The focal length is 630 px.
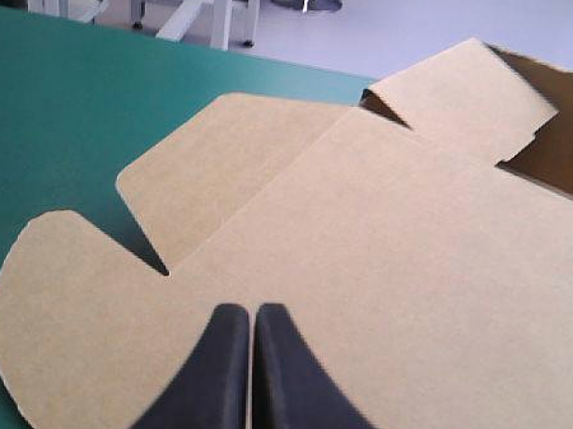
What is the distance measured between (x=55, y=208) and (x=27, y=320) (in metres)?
0.126

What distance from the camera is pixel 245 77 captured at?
0.695 m

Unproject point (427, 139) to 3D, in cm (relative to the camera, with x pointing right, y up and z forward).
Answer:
(9.0, 4.8, 40.9)

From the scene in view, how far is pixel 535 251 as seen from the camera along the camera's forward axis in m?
0.351

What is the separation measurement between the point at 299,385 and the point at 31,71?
61.8 centimetres

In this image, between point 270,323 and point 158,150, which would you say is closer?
point 270,323

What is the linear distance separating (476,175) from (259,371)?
1.035ft

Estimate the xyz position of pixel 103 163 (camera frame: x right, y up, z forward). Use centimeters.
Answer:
(-15.1, 4.2, 51.0)

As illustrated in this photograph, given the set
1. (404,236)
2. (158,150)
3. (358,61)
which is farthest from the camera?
(358,61)

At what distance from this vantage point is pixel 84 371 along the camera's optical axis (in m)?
0.326

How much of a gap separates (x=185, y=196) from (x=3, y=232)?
0.133 meters

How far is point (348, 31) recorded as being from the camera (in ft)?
9.705

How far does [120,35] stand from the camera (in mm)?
739

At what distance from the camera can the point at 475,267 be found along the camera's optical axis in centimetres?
34.6

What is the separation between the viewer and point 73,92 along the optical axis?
60.1 cm

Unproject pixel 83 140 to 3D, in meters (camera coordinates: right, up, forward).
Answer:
(-0.176, 0.064, 0.533)

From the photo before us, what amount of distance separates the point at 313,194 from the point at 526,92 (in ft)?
0.864

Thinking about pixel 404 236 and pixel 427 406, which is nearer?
pixel 427 406

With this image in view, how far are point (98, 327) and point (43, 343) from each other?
0.099 feet

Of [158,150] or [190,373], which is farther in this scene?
[158,150]

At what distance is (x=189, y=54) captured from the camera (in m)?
0.724

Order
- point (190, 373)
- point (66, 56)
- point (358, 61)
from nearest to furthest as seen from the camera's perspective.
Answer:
point (190, 373) → point (66, 56) → point (358, 61)

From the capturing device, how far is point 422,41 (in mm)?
2974
